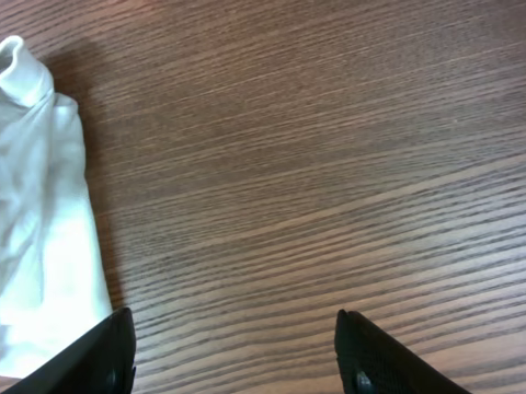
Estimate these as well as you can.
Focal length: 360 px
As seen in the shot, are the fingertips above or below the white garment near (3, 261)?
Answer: below
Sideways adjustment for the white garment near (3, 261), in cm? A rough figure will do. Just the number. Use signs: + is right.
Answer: -12
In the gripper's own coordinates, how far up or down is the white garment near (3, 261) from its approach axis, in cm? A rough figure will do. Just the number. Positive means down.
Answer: 3
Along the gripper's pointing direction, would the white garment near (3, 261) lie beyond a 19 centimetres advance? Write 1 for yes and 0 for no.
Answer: 0
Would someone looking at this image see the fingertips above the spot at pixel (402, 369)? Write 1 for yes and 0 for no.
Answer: 1
